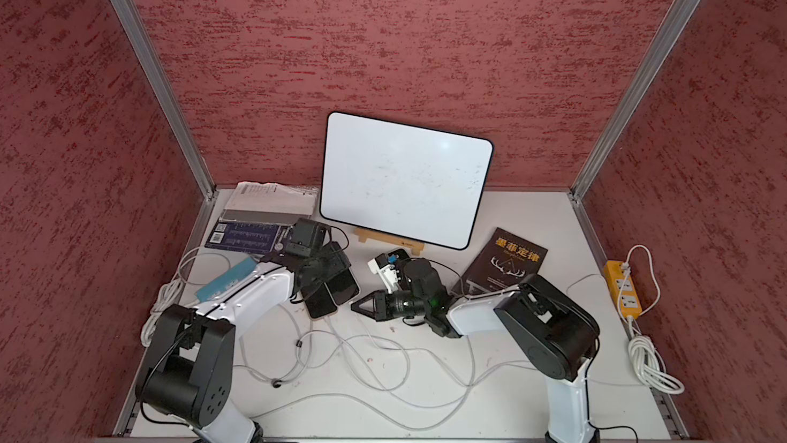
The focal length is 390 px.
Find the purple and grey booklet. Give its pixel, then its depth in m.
(255, 214), 1.119 m
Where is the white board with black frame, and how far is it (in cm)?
(418, 183), 98.2 cm
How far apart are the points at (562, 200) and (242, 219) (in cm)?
97.7
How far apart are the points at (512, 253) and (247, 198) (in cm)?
78.4
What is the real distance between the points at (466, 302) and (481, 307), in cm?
5.9
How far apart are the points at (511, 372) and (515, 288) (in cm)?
37.4
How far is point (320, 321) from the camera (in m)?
0.940
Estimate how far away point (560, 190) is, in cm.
126.7
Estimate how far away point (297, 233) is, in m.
0.731
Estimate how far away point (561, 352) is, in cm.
51.6
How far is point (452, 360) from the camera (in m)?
0.890
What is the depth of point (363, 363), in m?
0.883
